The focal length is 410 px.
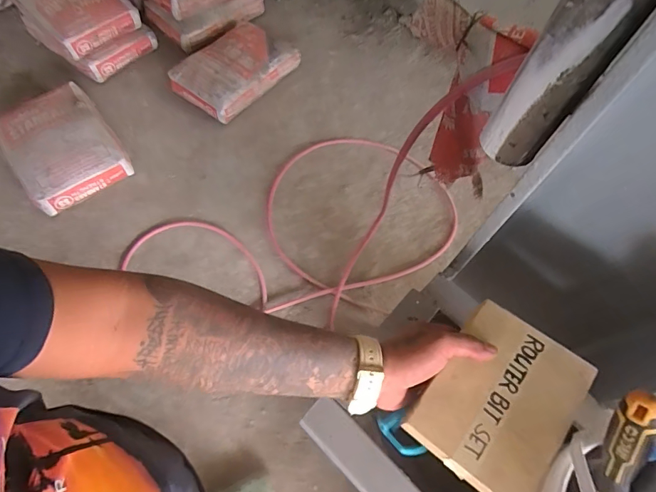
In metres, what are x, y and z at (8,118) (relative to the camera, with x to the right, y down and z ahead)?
(-1.244, -0.494, 1.518)

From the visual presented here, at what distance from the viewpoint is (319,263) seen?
1.616 meters

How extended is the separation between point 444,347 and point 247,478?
43.32 inches

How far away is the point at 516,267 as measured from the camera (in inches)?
26.15

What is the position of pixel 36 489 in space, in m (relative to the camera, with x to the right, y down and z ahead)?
(-0.192, 0.160, 0.263)

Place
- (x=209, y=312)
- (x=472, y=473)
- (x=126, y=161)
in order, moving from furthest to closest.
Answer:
(x=126, y=161) > (x=472, y=473) > (x=209, y=312)

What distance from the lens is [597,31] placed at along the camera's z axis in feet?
0.981

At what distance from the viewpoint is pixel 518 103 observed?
375 mm

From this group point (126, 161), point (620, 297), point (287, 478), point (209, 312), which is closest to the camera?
point (209, 312)

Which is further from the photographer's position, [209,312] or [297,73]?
[297,73]

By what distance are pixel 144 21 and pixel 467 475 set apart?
6.498 feet

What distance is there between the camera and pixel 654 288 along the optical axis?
1.658 ft

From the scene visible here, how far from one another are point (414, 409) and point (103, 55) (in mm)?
1911

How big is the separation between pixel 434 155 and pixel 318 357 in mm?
467

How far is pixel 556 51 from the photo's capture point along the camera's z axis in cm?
32.5

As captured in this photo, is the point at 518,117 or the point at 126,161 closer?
the point at 518,117

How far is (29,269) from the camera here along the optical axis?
0.272m

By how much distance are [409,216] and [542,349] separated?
1306 millimetres

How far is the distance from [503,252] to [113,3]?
5.746 ft

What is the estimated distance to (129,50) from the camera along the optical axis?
170.7 centimetres

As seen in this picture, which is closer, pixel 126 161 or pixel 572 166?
pixel 572 166

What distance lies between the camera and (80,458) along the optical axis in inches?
12.51

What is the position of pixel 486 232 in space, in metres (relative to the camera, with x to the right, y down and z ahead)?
(0.177, -0.015, 0.469)
